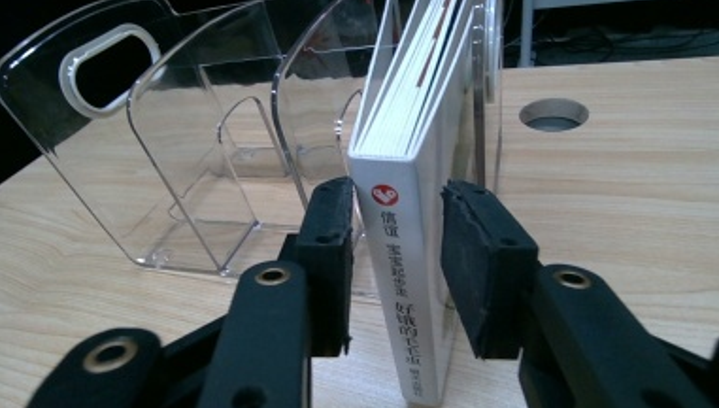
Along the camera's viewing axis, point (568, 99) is 0.328 m out.
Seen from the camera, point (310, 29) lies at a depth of 0.183 m.
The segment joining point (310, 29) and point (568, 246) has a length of 0.174 m.
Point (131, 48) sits 0.279 m from the camera.
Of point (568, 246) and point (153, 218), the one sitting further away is point (153, 218).
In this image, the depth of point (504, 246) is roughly 0.073 m.
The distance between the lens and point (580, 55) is 1.694 m.
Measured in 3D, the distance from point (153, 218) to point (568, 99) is 0.335 m.
